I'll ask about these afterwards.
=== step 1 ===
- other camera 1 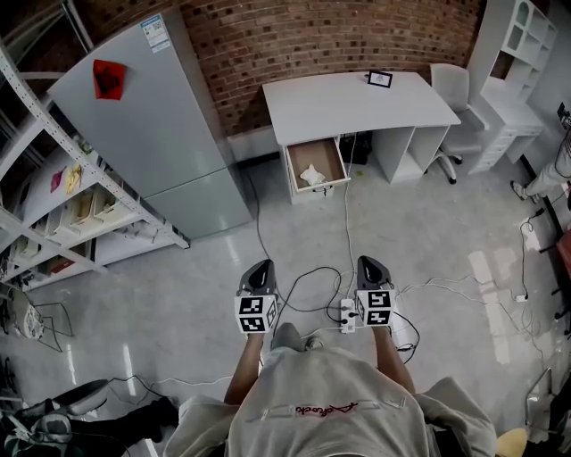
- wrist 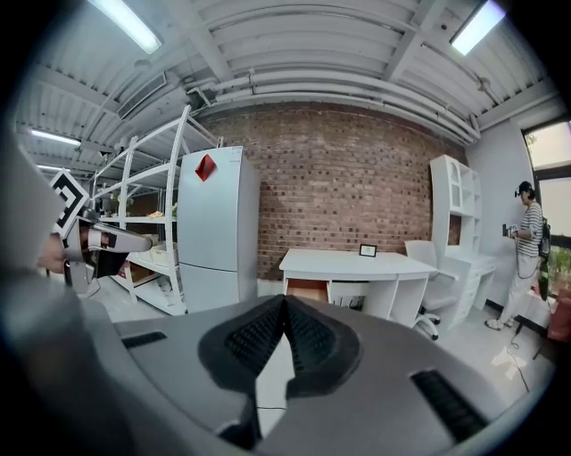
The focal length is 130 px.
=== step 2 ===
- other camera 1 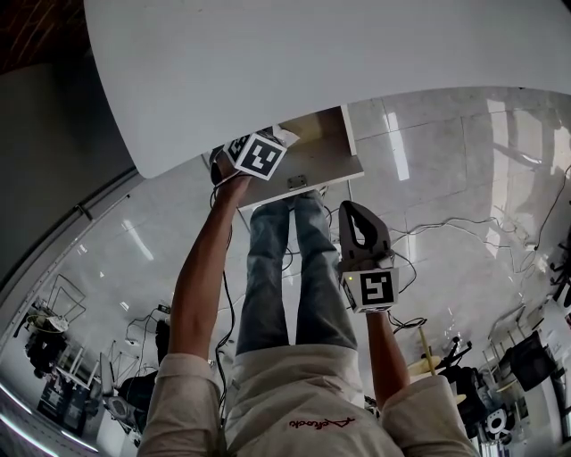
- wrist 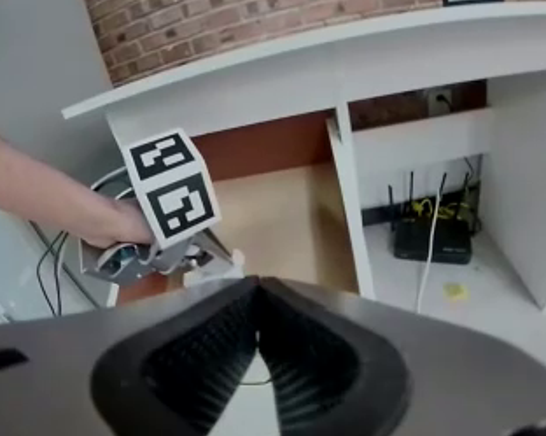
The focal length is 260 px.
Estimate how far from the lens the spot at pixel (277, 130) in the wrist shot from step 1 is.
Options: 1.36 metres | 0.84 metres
1.36 metres

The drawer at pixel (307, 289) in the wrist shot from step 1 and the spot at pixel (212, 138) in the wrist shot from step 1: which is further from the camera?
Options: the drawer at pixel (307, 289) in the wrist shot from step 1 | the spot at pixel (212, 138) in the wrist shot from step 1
the spot at pixel (212, 138) in the wrist shot from step 1

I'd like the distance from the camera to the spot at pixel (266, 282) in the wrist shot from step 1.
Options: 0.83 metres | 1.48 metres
1.48 metres

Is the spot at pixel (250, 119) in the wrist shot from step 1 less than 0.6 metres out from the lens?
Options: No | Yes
No

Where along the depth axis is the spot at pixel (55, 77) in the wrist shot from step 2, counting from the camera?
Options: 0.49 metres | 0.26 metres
0.49 metres

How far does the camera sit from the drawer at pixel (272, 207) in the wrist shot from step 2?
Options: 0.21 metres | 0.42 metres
0.42 metres

